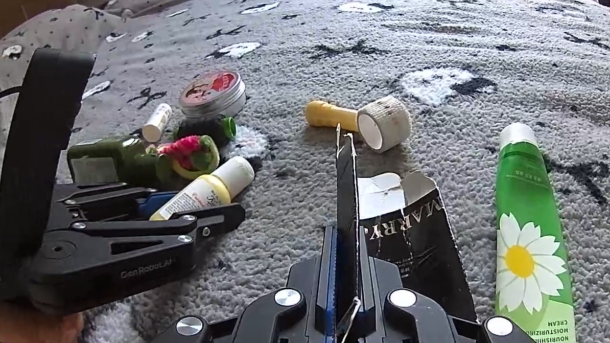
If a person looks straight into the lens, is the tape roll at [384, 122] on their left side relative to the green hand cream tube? No.
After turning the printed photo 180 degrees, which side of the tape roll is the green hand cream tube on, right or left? Left.
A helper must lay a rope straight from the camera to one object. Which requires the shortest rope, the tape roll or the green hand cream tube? The green hand cream tube.
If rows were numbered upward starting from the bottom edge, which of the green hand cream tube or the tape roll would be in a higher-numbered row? The tape roll.
